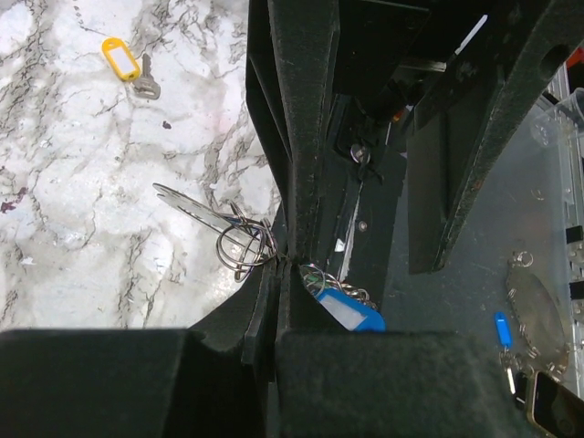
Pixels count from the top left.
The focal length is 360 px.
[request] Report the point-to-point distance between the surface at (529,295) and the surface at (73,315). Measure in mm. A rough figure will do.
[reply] Approx. 603 mm.
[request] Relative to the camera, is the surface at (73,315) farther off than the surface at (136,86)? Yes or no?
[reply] No.
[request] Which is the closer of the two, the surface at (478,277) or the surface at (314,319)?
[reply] The surface at (314,319).
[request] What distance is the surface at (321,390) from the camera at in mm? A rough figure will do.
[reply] Approx. 30 mm.
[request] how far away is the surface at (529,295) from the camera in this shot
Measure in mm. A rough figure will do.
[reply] Approx. 549 mm.
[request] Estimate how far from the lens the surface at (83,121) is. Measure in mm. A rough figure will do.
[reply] Approx. 322 mm.
